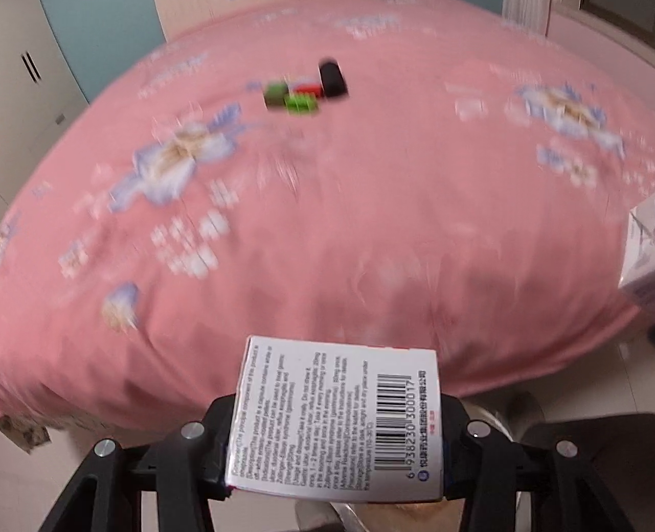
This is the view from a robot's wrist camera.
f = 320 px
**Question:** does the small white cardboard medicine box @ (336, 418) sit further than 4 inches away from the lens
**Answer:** Nope

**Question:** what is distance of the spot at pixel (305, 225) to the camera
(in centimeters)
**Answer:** 25.9 centimeters

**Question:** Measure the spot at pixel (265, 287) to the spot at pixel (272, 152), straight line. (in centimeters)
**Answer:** 16.9 centimeters

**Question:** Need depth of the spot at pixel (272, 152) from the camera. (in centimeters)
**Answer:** 33.0 centimeters

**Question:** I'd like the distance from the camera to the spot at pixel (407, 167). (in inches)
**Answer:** 11.2 inches

